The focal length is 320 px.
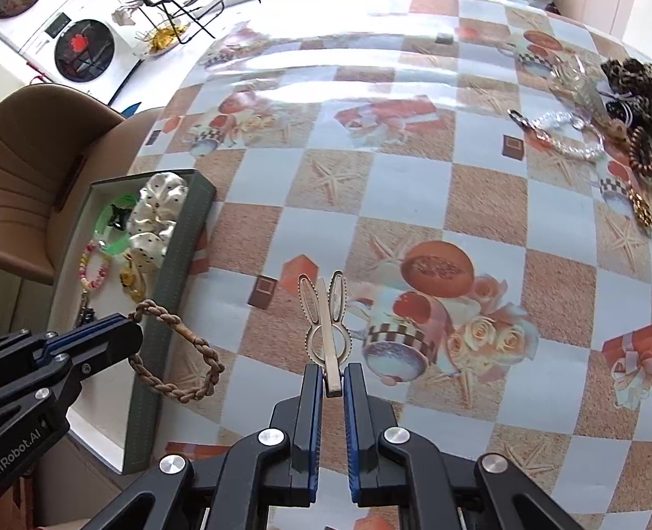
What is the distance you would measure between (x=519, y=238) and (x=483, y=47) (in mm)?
245

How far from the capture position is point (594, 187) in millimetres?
201

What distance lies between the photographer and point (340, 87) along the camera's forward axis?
0.998 feet

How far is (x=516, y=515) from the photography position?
4.2 centimetres

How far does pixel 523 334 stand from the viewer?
0.617ft

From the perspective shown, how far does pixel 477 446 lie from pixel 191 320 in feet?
0.818

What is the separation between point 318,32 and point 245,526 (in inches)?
18.80

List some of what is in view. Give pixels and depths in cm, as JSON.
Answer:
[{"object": "gold bunny-ear hair clip", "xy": [324, 319], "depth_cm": 12.9}]

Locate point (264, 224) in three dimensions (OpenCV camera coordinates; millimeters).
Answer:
(-53, -36, 272)

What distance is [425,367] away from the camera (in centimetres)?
20.0

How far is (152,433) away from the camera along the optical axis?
0.233 metres

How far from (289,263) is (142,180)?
20.7cm

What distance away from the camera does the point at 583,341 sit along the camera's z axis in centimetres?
17.1

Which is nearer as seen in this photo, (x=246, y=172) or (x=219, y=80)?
(x=246, y=172)

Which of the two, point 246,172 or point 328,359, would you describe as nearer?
point 328,359

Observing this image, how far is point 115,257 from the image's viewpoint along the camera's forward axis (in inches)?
12.29

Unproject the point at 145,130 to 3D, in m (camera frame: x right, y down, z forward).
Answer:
(-0.415, -0.321, 0.610)

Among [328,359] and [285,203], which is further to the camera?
[285,203]
